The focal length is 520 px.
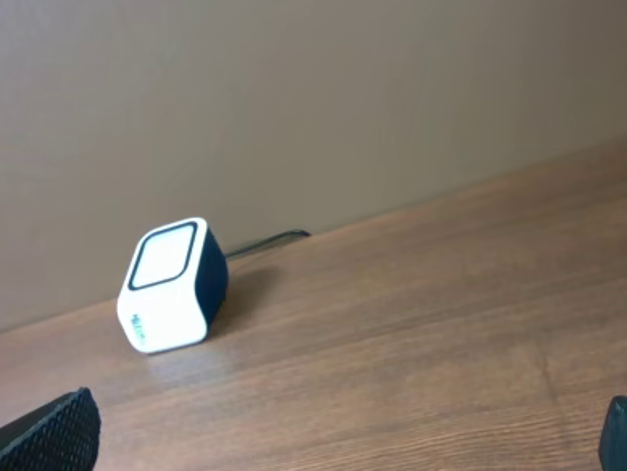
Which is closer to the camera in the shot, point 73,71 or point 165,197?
point 73,71

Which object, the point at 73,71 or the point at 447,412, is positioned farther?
the point at 73,71

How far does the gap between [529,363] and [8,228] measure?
635 millimetres

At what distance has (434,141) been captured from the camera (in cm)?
58.2

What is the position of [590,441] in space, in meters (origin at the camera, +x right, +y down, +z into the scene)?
(0.148, 0.109, 0.268)

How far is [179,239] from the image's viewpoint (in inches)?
22.00

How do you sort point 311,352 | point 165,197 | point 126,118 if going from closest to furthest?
point 311,352, point 126,118, point 165,197

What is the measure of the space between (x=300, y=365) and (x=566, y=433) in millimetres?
211

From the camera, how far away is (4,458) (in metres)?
0.073

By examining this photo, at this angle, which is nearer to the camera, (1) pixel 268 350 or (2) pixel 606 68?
(1) pixel 268 350

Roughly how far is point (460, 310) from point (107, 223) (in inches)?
18.06

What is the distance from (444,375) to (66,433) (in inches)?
11.88

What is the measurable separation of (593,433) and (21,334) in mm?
709

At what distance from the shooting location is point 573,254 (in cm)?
41.1

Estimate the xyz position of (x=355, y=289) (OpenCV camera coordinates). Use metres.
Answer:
(0.041, 0.051, 0.496)

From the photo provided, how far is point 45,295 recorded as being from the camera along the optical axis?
0.726m

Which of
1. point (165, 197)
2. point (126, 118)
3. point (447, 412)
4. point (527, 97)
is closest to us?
point (447, 412)

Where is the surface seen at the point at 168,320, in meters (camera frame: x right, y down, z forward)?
(-0.137, 0.080, 0.508)

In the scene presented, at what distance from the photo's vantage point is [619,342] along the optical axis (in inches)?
12.41

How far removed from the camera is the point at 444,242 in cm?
50.6

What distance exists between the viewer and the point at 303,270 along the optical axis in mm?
573

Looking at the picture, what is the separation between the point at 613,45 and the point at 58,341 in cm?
71.5

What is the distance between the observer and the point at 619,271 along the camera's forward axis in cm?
37.1
